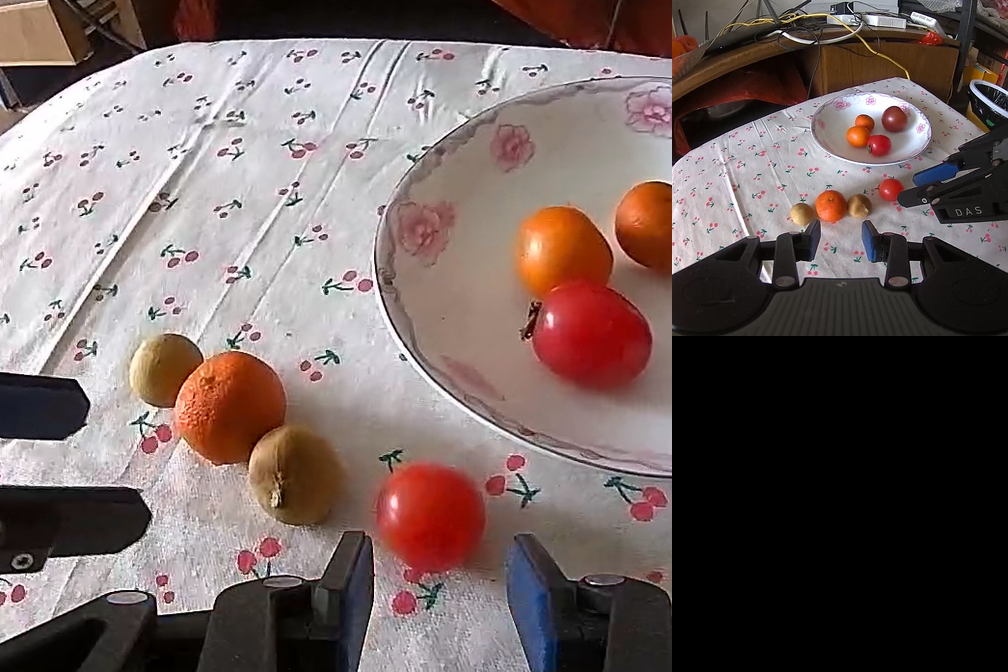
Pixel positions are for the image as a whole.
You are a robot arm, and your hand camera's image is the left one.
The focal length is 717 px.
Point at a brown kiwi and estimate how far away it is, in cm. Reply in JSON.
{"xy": [295, 474], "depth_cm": 19.4}
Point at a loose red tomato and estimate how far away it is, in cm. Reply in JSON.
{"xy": [433, 515], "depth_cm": 17.7}
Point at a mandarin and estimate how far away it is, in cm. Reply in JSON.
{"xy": [230, 407], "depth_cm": 20.2}
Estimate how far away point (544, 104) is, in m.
0.27
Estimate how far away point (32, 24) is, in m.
0.41
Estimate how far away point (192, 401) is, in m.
0.20
